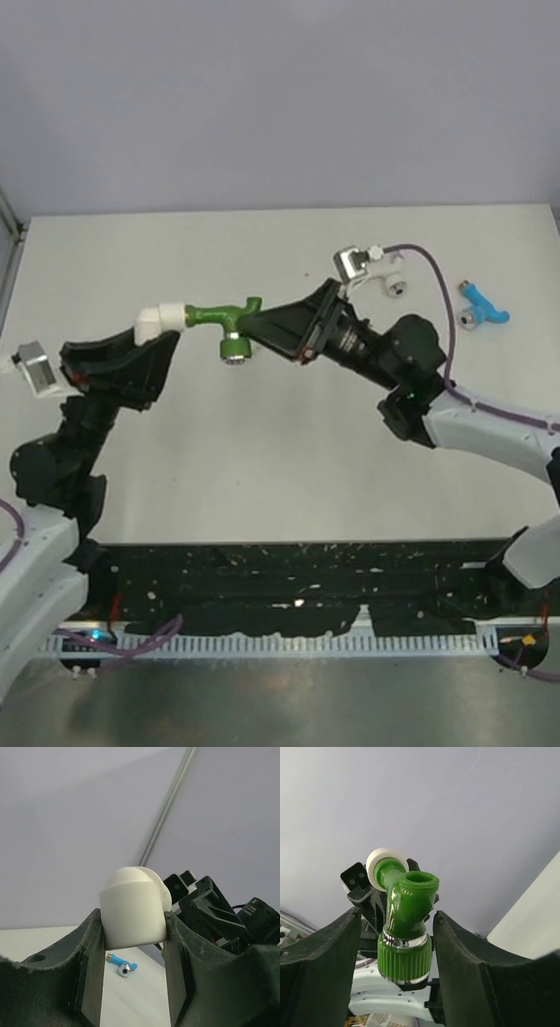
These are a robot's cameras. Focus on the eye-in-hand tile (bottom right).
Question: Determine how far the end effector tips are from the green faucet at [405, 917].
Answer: 0.009 meters

